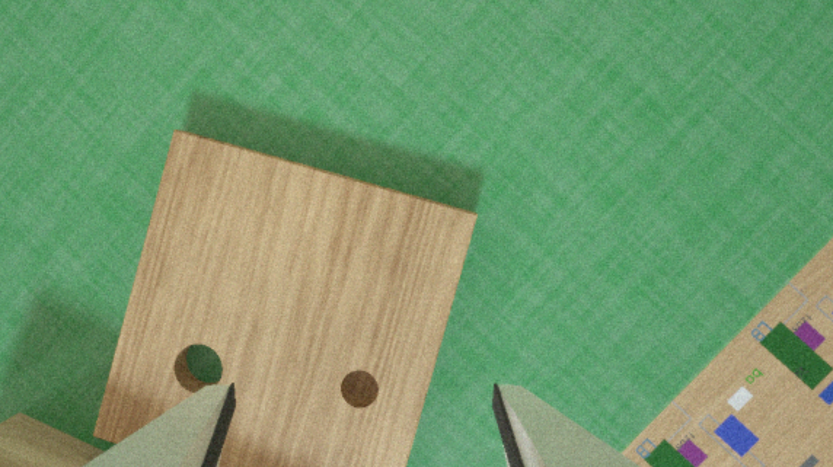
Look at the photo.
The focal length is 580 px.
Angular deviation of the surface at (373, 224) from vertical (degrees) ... 90
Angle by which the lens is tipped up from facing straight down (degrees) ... 6
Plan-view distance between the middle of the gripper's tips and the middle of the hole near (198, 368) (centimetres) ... 7
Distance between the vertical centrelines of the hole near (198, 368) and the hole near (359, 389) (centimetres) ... 5
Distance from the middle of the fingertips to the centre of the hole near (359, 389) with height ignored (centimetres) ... 3
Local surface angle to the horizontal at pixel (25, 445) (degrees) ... 90
